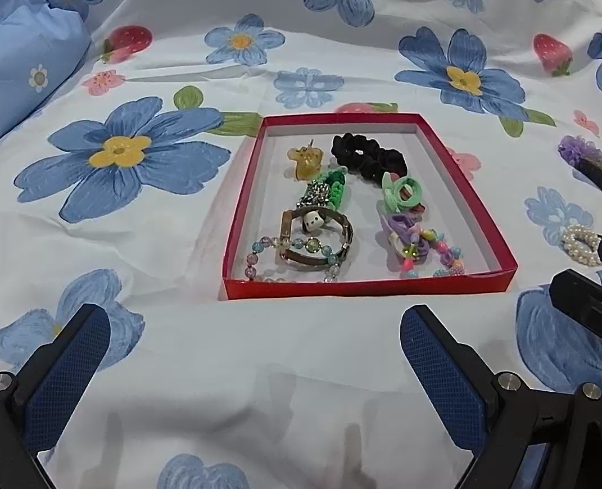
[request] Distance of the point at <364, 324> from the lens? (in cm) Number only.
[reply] 19.1
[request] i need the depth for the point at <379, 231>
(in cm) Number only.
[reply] 30.0
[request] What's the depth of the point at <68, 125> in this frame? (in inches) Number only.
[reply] 16.5
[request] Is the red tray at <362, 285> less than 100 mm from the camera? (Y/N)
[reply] N
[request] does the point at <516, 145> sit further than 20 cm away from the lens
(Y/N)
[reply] Y
